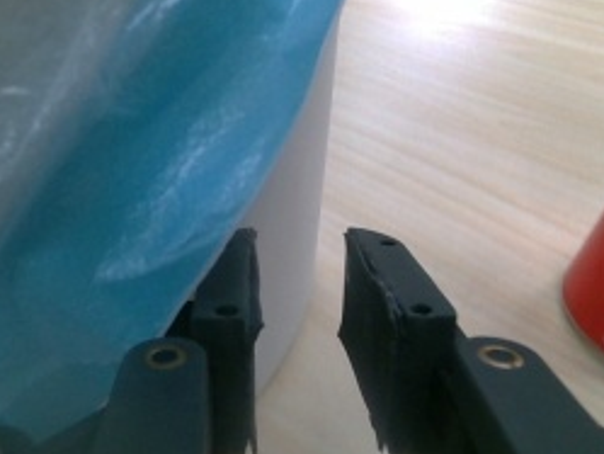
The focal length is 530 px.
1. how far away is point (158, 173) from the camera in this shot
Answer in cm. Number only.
8.7
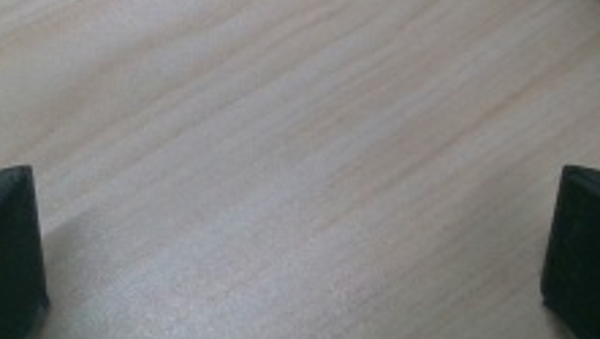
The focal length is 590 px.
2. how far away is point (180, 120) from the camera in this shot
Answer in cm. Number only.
11.8
